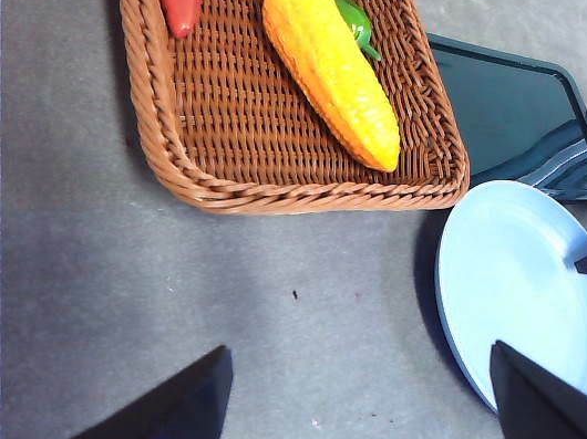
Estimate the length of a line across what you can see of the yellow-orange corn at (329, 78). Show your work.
True size ≈ 4.4 cm
Endpoints: (305, 92), (364, 58)
Size in the image = √((364 − 305)² + (92 − 58)²) = 68 px
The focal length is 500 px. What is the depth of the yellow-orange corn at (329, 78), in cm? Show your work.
Distance from the camera = focal length × true size ÷ size in the image = 500 × 4.4 ÷ 68 = 32.4 cm
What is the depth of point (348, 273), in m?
0.33
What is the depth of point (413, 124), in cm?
34.6
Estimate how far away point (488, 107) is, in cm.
47.1
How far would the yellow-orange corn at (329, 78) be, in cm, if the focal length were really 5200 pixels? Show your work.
Distance from the camera = focal length × true size ÷ size in the image = 5200 × 4.4 ÷ 68 = 336.5 cm
